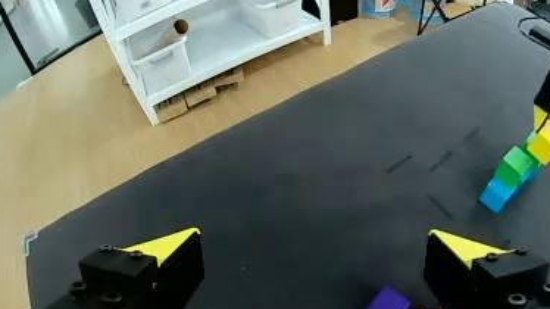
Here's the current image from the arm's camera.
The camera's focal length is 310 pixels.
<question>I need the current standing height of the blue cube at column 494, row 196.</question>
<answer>1.2 in</answer>
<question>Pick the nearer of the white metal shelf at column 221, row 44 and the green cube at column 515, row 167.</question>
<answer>the green cube</answer>
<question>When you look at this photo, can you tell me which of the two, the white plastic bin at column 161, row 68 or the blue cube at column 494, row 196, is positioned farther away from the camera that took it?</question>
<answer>the white plastic bin</answer>
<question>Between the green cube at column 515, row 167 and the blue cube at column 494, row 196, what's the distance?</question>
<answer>1.6 in</answer>
